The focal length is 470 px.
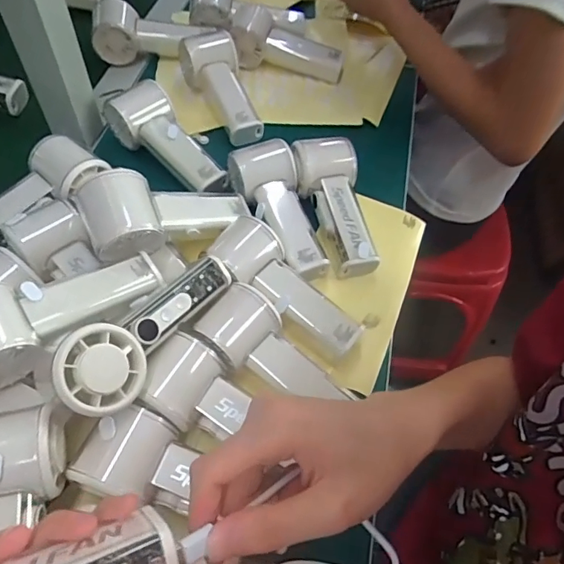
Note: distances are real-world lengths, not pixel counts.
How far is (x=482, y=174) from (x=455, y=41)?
0.178 metres

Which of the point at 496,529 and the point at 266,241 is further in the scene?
the point at 266,241

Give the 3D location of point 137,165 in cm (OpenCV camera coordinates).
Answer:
(-16.2, -13.1, 54.0)

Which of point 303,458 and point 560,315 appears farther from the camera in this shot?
point 560,315

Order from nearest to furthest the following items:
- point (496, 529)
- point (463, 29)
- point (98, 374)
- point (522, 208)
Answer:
1. point (98, 374)
2. point (496, 529)
3. point (463, 29)
4. point (522, 208)

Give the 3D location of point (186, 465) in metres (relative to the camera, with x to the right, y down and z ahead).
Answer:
(-0.065, 0.126, 0.323)

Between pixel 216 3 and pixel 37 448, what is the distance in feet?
1.908

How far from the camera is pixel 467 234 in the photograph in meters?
0.910

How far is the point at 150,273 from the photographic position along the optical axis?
38.1 centimetres

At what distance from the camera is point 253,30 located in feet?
1.954

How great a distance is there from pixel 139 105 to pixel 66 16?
10.2 cm

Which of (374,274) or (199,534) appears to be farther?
(374,274)

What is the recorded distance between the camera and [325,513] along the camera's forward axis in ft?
0.657

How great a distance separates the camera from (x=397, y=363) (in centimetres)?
104.0

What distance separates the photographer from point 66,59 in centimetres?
45.9

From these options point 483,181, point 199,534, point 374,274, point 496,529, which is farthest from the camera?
point 483,181

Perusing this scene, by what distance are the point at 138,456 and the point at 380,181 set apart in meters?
0.431

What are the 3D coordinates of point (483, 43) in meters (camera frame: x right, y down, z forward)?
(0.245, -0.289, 0.584)

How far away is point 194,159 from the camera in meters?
0.488

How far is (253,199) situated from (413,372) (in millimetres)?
734

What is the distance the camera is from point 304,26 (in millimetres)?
702

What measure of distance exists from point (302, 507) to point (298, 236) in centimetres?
28.3

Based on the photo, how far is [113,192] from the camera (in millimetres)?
374
